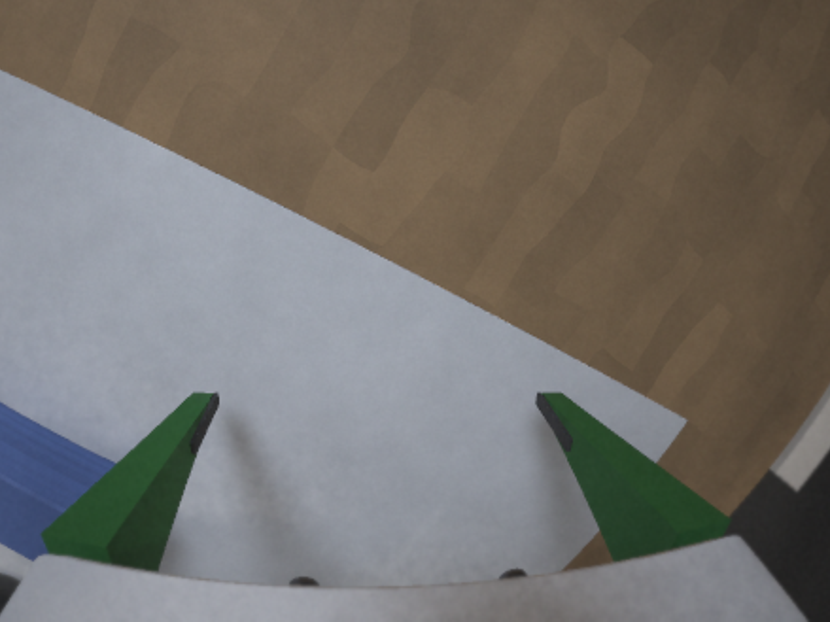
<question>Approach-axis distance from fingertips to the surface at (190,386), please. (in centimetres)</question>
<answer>1.5 cm.</answer>
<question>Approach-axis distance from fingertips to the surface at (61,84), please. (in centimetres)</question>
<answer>1.4 cm.</answer>
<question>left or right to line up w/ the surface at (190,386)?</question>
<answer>Left.</answer>
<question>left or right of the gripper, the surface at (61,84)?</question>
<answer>Left.</answer>
